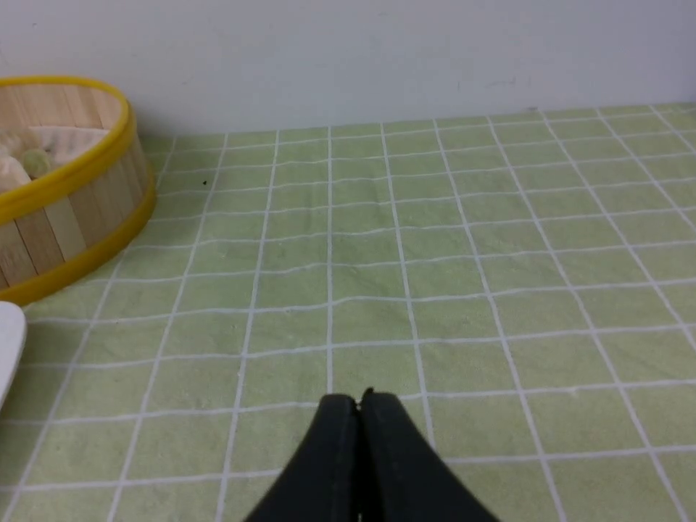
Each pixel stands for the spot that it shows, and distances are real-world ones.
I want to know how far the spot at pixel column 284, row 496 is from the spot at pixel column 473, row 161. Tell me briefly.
It comes to 47.6 cm.

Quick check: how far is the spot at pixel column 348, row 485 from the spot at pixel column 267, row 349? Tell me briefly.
About 28.1 cm, straight-line.

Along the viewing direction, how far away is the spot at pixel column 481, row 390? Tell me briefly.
Roughly 32.5 cm from the viewpoint.

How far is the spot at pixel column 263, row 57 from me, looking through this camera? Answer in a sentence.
The camera is 57.4 cm from the spot at pixel column 263, row 57.

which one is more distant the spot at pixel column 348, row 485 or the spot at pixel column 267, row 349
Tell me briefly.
That's the spot at pixel column 267, row 349.

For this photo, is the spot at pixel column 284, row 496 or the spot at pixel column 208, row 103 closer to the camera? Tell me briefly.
The spot at pixel column 284, row 496 is closest.

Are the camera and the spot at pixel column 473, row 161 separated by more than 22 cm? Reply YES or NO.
YES

